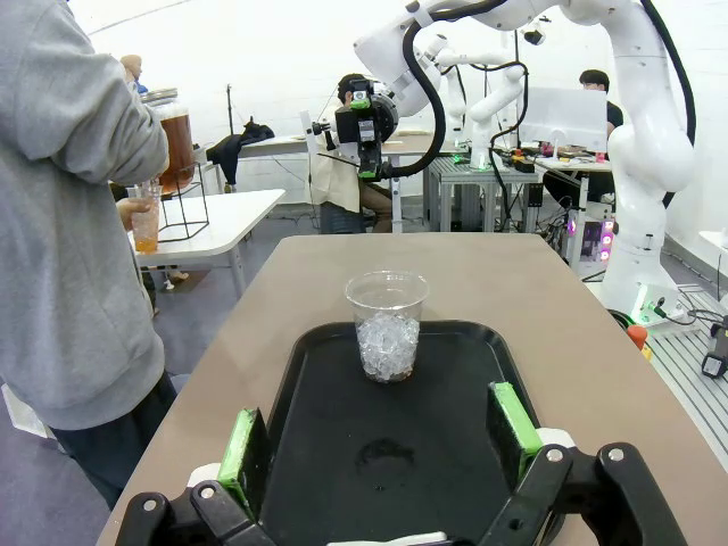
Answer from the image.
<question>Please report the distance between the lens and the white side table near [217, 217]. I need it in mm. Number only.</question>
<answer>1083</answer>
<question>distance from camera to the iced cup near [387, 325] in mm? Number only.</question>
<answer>410</answer>
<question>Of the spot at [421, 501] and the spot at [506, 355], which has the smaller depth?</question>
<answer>spot at [421, 501]</answer>
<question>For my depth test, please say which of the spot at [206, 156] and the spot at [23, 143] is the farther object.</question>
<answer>spot at [206, 156]</answer>
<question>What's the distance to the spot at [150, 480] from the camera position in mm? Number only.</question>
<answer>332</answer>
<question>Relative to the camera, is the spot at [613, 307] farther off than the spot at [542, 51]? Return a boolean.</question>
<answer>False</answer>
